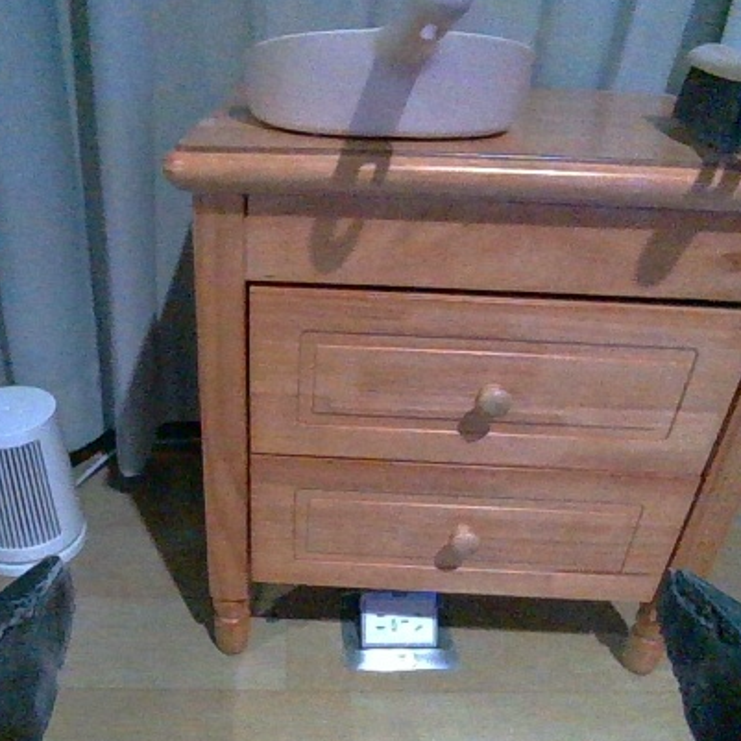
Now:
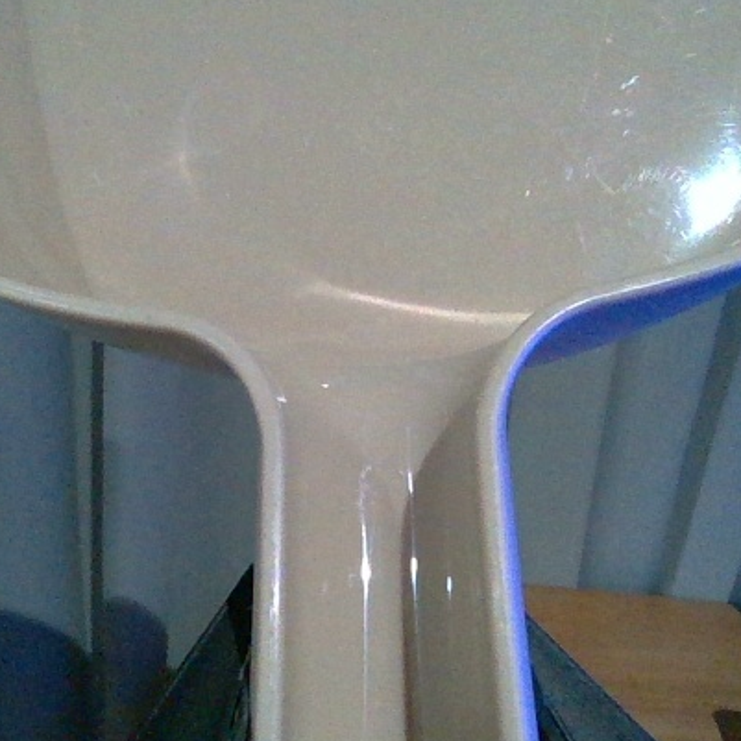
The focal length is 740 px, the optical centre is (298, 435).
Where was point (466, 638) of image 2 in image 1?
moved
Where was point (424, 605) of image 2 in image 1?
moved
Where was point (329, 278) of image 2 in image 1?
out of view
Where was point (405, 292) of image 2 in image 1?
out of view
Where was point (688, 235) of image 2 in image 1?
out of view
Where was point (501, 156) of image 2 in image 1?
out of view
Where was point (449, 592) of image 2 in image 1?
moved
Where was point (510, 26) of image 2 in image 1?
out of view
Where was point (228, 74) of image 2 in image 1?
out of view
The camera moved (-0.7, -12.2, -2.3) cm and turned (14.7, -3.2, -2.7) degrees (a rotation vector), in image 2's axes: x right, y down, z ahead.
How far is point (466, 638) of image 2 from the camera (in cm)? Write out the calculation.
Same point in image 1: it moved, so can't triangulate
Depth by eye ≈ 7.7 cm
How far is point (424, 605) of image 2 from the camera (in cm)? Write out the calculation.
Same point in image 1: it moved, so can't triangulate
Depth by eye ≈ 8.8 cm
